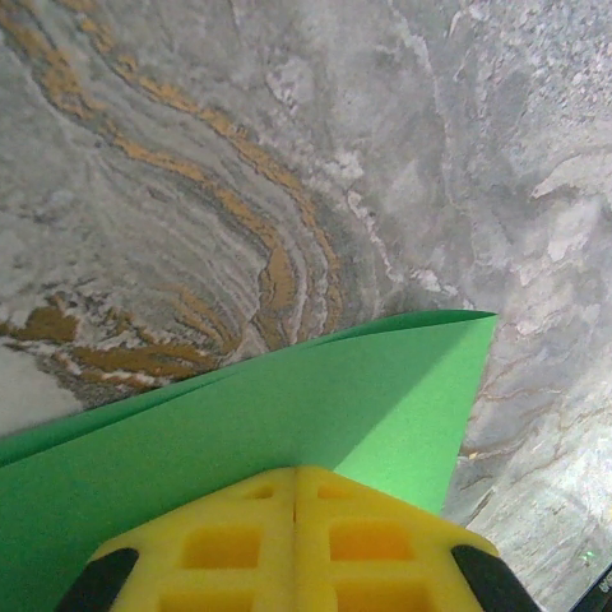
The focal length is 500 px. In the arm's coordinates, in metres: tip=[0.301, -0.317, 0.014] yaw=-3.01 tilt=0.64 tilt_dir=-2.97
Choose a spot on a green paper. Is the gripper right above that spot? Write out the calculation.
Green paper: pixel (369, 402)
Where the gripper would land: (286, 491)
Gap right in the picture ≈ 0.018 m
Gap up in the picture ≈ 0.014 m
Picture right, in the arm's axes = (cos(yaw), sin(yaw)) = (cos(-3.01), sin(-3.01)) = (-0.991, -0.131)
Picture up, in the arm's axes = (-sin(yaw), cos(yaw)) = (0.131, -0.991)
Move = gap right * picture right + gap up * picture up = 0.018 * (-0.991, -0.131) + 0.014 * (0.131, -0.991) = (-0.016, -0.016) m
Target = tip + move = (0.301, -0.317) + (-0.016, -0.016) = (0.285, -0.333) m
Distance to move = sqrt((-0.016)^2 + (-0.016)^2) = 0.023 m
Lined up (within 0.02 m)? 0.023 >= 0.02, so no
